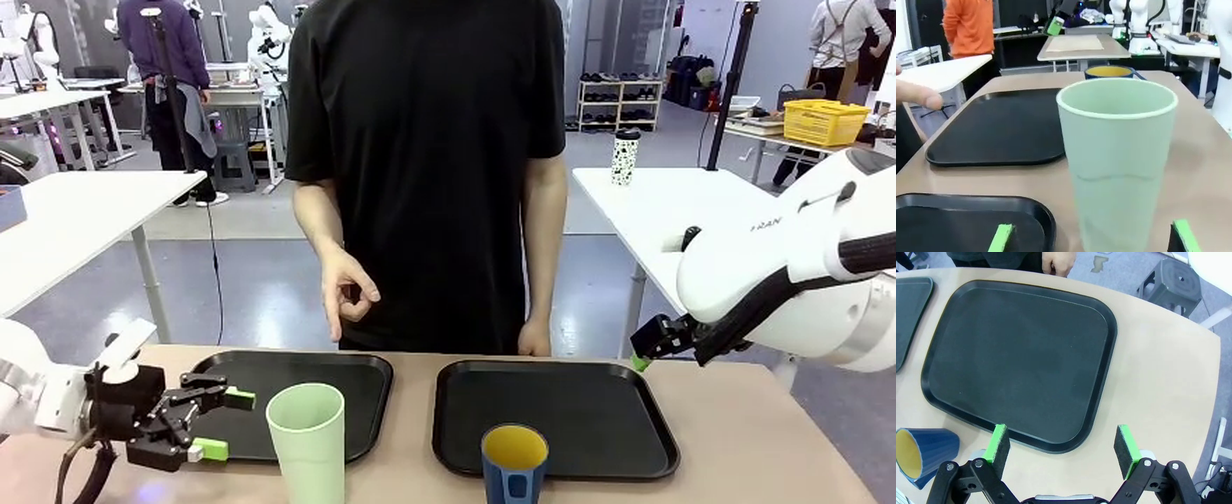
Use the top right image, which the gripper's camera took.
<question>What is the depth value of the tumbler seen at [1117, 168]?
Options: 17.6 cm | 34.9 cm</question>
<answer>17.6 cm</answer>
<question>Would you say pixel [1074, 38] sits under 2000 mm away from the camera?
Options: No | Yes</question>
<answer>No</answer>
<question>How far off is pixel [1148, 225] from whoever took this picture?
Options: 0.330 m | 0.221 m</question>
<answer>0.221 m</answer>
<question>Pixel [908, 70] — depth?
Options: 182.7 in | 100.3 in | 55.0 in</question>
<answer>55.0 in</answer>
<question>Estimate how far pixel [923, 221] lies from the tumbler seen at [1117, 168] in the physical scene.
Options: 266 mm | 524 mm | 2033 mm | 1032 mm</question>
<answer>266 mm</answer>
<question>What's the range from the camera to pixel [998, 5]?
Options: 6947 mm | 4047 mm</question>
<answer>4047 mm</answer>
